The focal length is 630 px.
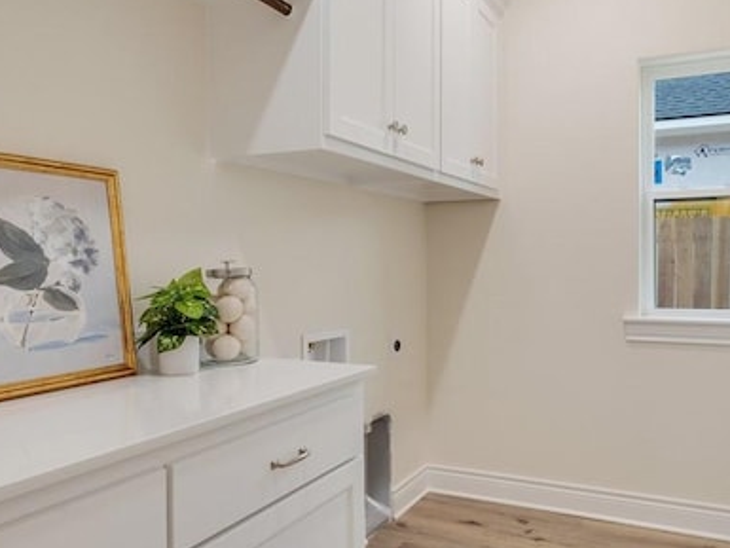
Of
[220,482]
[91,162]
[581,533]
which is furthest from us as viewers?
[581,533]

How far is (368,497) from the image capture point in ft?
9.06

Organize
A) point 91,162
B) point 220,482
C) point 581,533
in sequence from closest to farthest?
point 220,482 < point 91,162 < point 581,533

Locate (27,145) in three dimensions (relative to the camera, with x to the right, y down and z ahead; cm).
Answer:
(-69, -27, 138)

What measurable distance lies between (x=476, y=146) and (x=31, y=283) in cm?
185

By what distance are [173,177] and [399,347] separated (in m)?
1.48

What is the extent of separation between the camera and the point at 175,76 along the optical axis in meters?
1.71

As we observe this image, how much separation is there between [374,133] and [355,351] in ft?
3.18

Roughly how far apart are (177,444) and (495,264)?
7.10ft

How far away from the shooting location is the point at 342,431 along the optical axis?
4.95 ft

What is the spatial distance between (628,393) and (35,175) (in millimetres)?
2399

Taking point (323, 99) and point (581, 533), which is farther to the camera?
point (581, 533)

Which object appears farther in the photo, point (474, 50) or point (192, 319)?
point (474, 50)

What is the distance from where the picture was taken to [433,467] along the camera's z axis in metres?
3.16

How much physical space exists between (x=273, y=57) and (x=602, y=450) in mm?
2182

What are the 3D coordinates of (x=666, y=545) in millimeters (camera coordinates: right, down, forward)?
(1234, 1107, 2478)

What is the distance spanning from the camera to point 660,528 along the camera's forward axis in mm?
2626

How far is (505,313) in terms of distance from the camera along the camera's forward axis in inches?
117

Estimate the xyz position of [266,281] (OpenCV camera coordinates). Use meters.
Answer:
(-0.31, 0.02, 2.04)

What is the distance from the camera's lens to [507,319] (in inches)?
117

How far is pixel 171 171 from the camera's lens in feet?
5.60

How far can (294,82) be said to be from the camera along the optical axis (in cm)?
170

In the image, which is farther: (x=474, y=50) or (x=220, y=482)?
(x=474, y=50)
